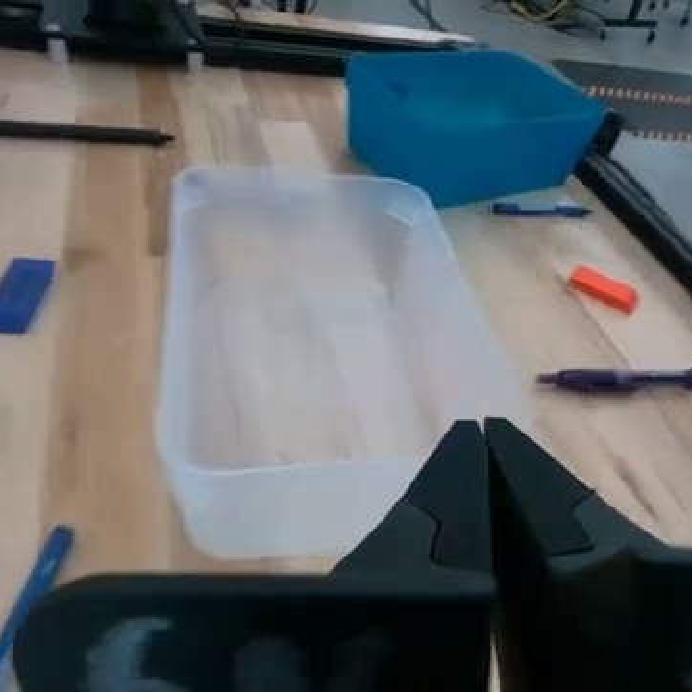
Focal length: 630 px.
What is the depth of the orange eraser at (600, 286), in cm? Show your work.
Actual size ≈ 4.5 cm
Opposite edges: (574, 273), (636, 304)
Apparent size = √((636 - 574)² + (304 - 273)²) = 69 px
Depth = focal length × actual size / apparent size = 630 × 4.5 / 69 = 41.1 cm
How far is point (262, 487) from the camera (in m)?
0.194
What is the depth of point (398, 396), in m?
0.313
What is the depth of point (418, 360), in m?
0.325
